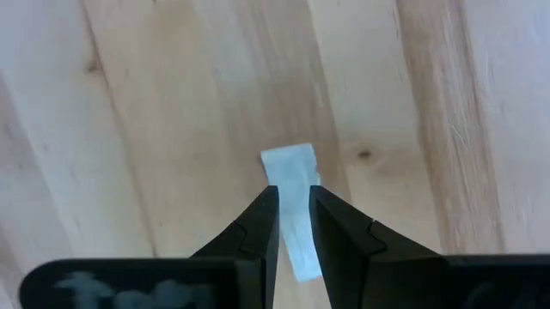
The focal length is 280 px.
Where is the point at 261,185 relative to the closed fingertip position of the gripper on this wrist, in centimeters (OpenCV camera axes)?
(-1.6, -0.5, 1.1)

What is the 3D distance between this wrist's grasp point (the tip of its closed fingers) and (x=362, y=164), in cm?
3.0

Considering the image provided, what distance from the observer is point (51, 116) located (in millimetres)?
121

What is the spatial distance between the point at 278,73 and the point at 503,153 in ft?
0.313

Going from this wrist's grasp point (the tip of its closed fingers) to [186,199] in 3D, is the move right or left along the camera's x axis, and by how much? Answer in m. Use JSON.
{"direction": "left", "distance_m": 0.049}

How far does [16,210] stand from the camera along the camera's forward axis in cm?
13.0

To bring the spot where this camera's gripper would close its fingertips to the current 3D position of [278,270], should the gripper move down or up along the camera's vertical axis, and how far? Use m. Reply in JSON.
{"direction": "down", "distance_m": 0.034}

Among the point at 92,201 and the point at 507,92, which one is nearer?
the point at 507,92

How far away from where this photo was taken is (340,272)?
75 mm

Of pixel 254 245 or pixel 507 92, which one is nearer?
pixel 254 245

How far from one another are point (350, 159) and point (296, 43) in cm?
5.1

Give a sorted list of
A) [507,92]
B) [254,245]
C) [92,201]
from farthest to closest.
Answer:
[92,201]
[507,92]
[254,245]

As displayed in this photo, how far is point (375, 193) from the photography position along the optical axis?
11.7 cm

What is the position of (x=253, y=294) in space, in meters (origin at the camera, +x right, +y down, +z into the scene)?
(-0.004, 0.025, 0.049)

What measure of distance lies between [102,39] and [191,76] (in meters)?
0.040

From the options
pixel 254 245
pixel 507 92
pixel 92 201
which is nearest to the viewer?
pixel 254 245

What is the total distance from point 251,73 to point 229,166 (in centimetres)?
3.9

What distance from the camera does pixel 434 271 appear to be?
0.039 m

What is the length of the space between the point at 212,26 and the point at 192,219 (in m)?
0.082

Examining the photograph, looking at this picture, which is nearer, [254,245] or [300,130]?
[254,245]

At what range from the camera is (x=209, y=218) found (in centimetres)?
12.4

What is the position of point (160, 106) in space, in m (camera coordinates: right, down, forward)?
(-0.048, -0.021, 0.117)

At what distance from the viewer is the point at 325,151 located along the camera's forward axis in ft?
0.378

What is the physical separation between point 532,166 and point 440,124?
1.60 inches

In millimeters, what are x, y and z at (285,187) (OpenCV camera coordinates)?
(5, 14, 119)

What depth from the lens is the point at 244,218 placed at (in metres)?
0.076

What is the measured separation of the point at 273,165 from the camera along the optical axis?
11.8 centimetres
